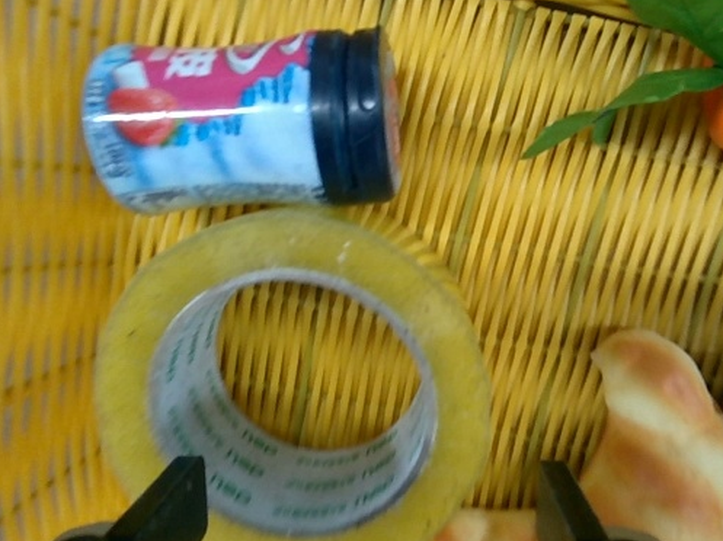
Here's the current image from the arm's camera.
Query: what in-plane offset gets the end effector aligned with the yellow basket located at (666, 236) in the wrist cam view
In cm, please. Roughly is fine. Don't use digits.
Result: ten centimetres right / seven centimetres up
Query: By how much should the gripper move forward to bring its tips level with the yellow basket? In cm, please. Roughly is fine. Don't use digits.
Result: four centimetres
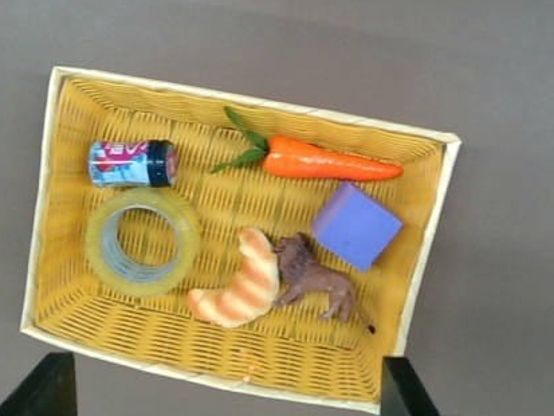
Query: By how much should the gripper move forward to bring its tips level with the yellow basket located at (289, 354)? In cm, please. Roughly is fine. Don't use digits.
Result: thirty-eight centimetres
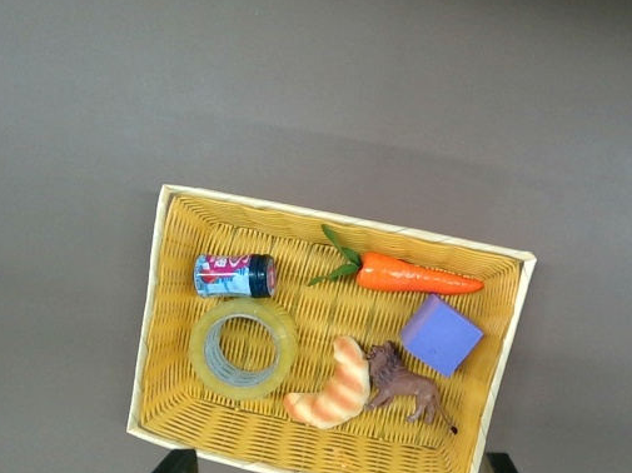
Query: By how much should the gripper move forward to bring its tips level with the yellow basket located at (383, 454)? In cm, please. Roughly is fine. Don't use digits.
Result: thirty-nine centimetres
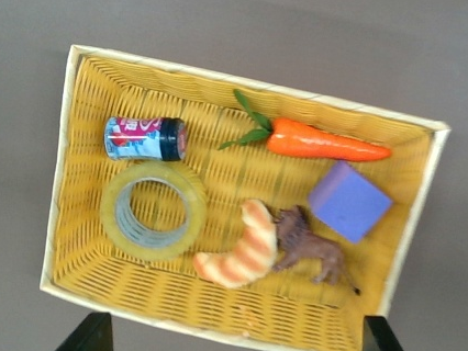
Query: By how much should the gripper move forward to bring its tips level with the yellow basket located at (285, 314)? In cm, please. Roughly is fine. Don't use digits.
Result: thirty-four centimetres
